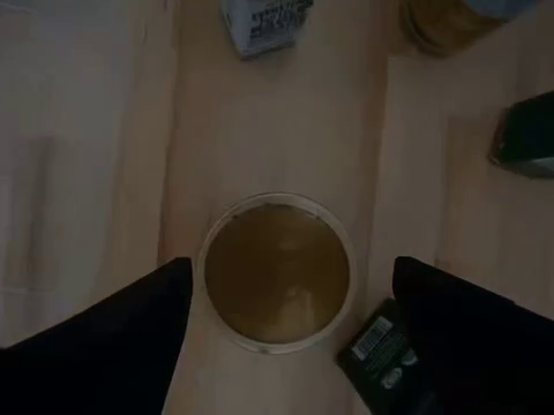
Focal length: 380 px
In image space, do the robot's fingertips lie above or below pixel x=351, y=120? below
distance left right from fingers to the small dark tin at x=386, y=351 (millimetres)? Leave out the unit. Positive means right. 61
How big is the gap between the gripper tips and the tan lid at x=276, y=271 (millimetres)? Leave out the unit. 33
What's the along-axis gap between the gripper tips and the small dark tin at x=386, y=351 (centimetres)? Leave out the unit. 7.8
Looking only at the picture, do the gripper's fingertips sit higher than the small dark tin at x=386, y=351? yes
